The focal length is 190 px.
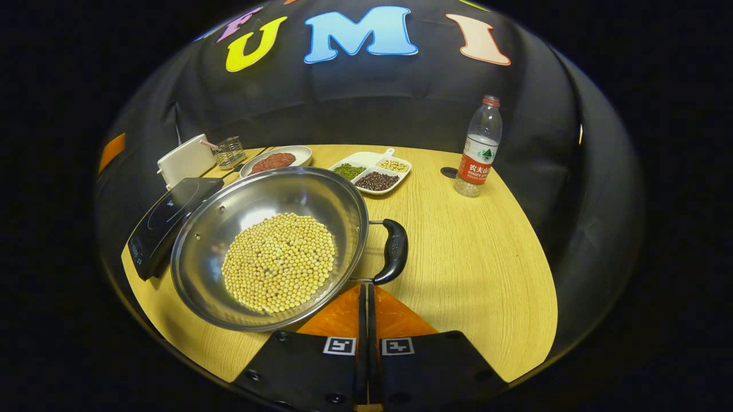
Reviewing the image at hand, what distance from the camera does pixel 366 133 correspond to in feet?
1.81

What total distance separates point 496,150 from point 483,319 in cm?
31.0

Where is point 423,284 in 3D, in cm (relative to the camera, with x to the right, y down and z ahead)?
(6.7, 10.0, 19.9)

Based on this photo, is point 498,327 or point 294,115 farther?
point 294,115

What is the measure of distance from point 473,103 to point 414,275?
1.832 feet

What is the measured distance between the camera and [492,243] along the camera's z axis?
23.7 centimetres

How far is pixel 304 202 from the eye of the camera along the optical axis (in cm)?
27.2

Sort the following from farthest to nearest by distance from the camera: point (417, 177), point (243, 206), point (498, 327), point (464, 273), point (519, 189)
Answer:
point (519, 189) → point (417, 177) → point (243, 206) → point (464, 273) → point (498, 327)

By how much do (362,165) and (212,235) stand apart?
13.70 inches

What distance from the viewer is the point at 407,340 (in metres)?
0.06

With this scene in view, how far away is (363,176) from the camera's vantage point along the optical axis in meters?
0.38

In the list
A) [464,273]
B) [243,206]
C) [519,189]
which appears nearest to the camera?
[464,273]

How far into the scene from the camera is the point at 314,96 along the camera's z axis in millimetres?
486

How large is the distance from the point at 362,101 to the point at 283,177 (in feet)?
1.32

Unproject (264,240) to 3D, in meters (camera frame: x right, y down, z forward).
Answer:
(-0.148, 0.047, 0.230)

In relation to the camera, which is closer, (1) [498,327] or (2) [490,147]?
(1) [498,327]

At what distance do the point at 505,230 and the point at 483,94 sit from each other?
0.46m

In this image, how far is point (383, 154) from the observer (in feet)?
1.49

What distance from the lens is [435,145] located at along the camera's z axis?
0.53 metres

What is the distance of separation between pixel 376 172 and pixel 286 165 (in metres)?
0.25

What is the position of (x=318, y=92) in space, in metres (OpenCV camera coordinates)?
(-0.162, -0.442, 0.472)

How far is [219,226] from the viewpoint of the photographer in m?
0.22

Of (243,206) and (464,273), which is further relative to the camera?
(243,206)
